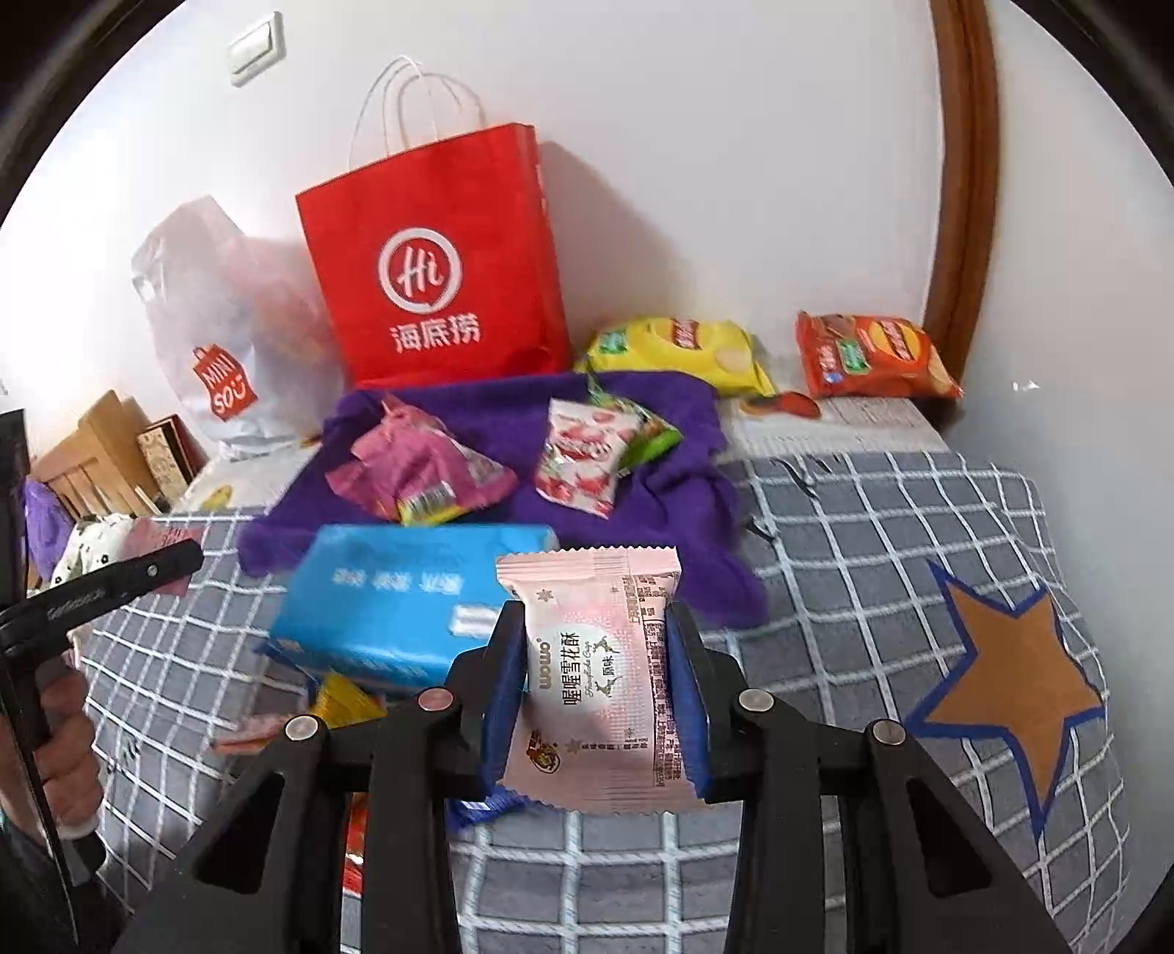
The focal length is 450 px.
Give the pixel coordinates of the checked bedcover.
column 881, row 529

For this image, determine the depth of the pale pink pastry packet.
roughly 10.4 centimetres

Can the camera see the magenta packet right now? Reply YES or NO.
YES

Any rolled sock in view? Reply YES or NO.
NO

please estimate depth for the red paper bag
roughly 34.7 centimetres

